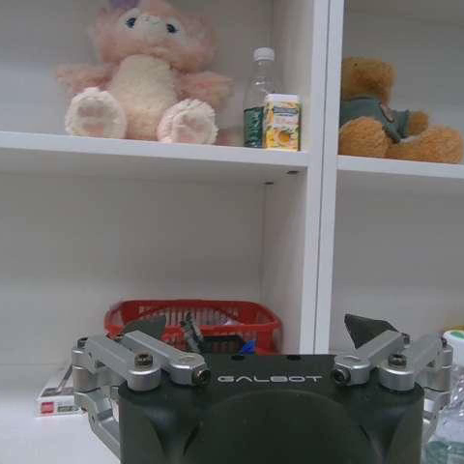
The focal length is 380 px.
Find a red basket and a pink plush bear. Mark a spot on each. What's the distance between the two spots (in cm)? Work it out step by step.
Red basket: at (209, 314), depth ≈ 68.0 cm
Pink plush bear: at (151, 92), depth ≈ 52.4 cm
Gap in the image plane ≈ 34.9 cm
Depth gap = 68.0 − 52.4 = 15.6 cm
Total distance = √(gap in the image plane² + depth gap²) = √(34.9² + 15.6²) = 38.2 cm
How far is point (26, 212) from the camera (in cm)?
63.2
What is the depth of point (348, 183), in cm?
59.3
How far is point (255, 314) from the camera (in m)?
0.667
